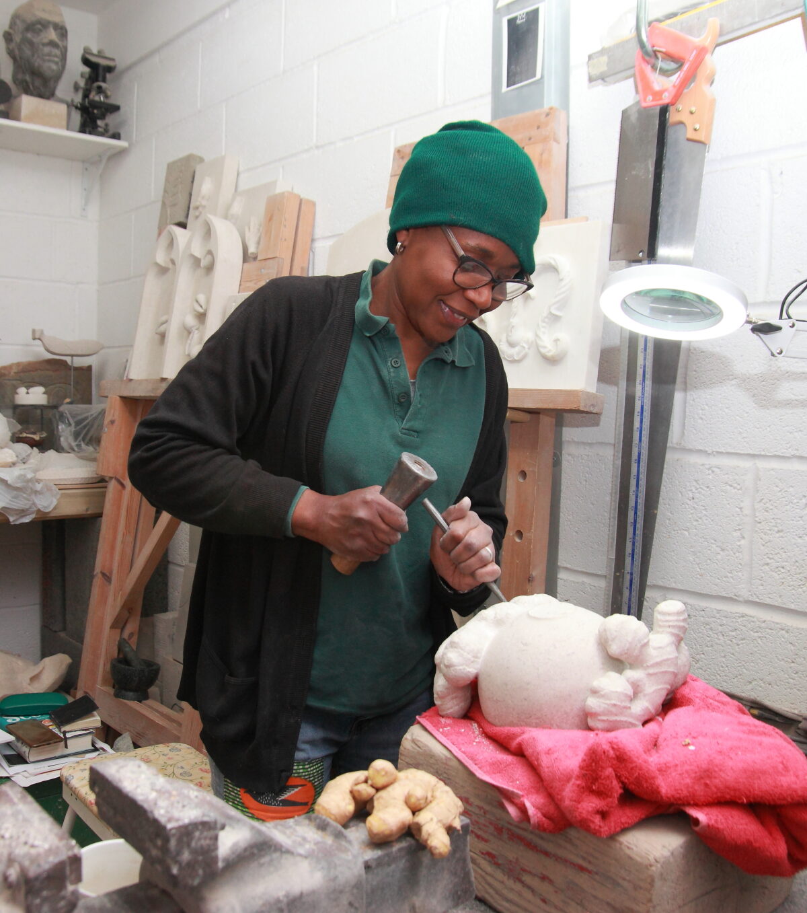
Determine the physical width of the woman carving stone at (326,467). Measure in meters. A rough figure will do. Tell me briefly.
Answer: Width-wise, the woman carving stone at (326,467) comes in at 0.6 m.
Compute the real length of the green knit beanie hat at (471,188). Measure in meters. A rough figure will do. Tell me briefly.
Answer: The estimate for the length of the green knit beanie hat at (471,188) is 0.2 m.
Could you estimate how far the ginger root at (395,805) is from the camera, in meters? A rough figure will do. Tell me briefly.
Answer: The ginger root at (395,805) is at a depth of 1.3 m.
